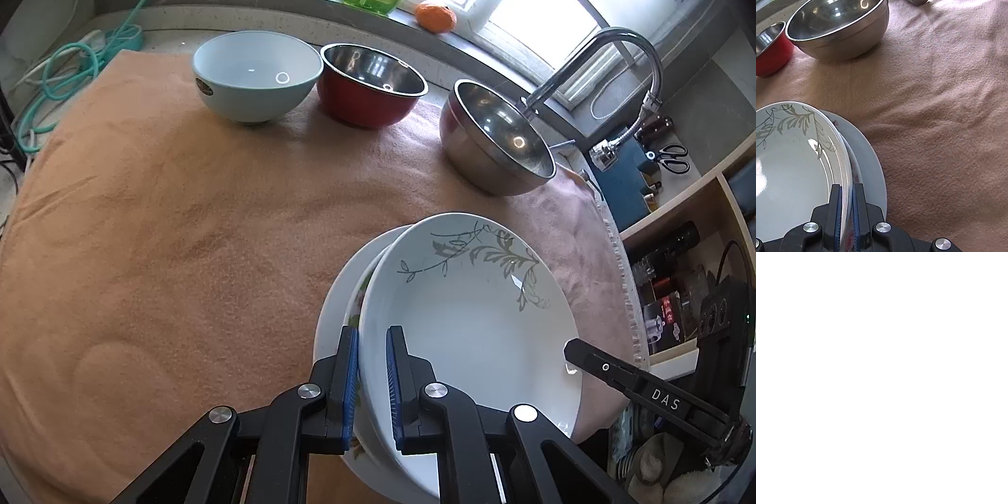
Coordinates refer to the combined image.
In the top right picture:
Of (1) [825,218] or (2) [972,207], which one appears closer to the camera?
(1) [825,218]

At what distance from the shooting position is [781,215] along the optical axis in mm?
146

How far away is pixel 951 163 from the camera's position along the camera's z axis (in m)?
0.17

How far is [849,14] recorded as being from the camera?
0.822 ft

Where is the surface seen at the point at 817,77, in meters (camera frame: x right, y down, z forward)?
(-0.087, -0.068, 0.250)

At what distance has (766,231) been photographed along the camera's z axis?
5.43 inches

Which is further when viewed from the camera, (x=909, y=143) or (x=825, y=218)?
(x=909, y=143)

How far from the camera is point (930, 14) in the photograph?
0.26 metres

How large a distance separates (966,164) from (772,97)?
10.91 inches

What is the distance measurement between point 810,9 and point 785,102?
183mm

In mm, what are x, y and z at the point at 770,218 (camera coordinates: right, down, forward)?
(-103, 88, 145)

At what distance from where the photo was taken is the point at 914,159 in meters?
0.18

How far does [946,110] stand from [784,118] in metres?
0.16

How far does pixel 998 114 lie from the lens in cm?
17.9

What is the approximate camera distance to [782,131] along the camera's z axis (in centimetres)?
17.6

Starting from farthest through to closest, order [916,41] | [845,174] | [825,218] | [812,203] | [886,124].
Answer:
1. [916,41]
2. [886,124]
3. [812,203]
4. [845,174]
5. [825,218]

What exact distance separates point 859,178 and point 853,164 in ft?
0.04
